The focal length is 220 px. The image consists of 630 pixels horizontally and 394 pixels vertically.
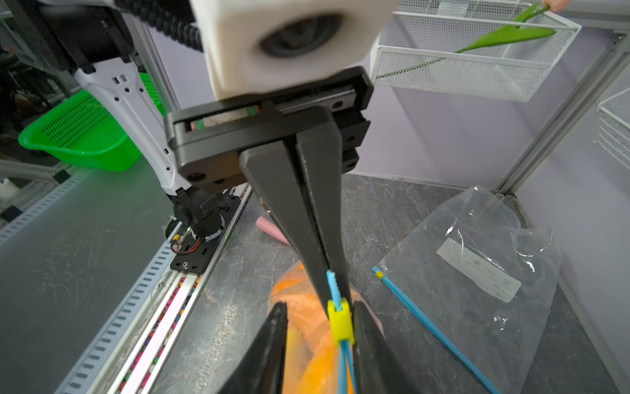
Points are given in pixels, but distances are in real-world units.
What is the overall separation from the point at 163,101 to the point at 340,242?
737mm

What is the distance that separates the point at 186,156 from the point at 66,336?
531 mm

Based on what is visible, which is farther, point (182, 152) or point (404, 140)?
point (404, 140)

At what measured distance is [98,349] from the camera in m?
0.36

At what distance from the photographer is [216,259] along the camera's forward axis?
0.48m

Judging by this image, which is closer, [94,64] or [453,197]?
[94,64]

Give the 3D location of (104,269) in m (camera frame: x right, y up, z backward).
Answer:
(-0.436, -0.149, -0.453)

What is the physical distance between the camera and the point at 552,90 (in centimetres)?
48.5

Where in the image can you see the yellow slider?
(338, 321)

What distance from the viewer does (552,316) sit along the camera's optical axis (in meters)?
0.41

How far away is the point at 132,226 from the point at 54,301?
0.552ft

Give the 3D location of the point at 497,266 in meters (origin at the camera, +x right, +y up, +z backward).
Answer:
(0.389, -0.149, -0.472)

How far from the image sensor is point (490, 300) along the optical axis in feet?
1.39

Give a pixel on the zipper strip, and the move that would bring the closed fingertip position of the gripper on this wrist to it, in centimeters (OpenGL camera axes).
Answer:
[333, 286], offset (0.7, 1.4, 0.3)

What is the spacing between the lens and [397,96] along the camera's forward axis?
54.5 centimetres

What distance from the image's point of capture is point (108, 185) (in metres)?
0.61

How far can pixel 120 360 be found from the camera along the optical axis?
354mm

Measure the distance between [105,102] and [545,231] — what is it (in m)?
0.89

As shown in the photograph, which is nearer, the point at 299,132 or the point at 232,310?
the point at 299,132
